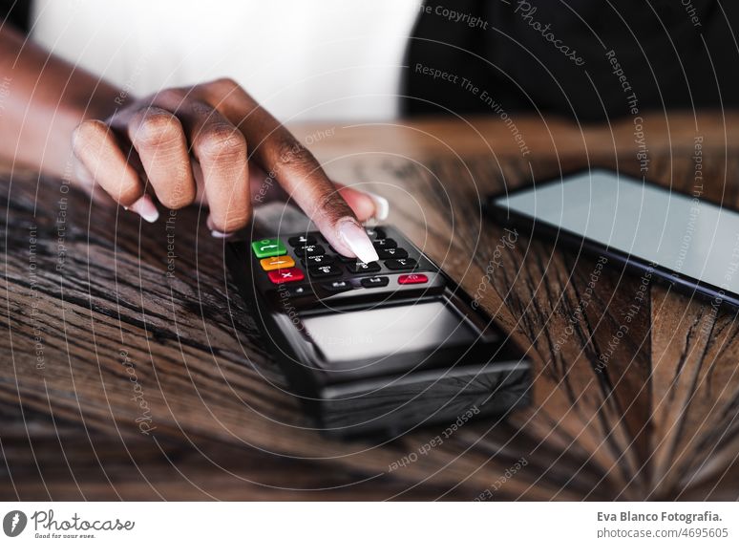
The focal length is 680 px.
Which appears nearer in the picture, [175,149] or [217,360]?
[217,360]

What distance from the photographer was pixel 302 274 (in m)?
0.23

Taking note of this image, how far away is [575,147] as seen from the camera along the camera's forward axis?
0.37 meters

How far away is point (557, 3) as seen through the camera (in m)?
0.36

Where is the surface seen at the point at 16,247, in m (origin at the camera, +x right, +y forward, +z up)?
(-0.13, 0.26, 0.01)

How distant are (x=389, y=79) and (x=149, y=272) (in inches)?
7.6

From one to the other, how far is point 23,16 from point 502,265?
0.74 ft

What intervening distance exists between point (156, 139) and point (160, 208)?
0.03 m

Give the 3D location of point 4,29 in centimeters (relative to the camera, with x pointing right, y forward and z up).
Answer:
(-15, 29, 10)

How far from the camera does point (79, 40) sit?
293 mm

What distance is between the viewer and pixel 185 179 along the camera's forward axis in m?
0.27

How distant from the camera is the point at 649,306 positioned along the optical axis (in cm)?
23

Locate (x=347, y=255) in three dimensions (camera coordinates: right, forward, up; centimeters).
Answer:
(-1, 24, 0)

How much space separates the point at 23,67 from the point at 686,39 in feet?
1.20

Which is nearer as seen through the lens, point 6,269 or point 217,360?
point 217,360

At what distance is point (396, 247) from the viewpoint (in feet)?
0.82

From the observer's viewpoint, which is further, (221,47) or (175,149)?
(221,47)

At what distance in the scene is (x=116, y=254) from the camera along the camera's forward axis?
26cm

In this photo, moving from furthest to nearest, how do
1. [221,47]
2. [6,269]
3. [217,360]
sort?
[221,47], [6,269], [217,360]

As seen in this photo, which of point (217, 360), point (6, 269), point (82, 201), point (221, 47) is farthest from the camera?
point (221, 47)

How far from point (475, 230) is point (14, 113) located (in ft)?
0.68

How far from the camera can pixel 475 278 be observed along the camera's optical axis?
9.8 inches

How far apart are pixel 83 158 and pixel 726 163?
320 mm
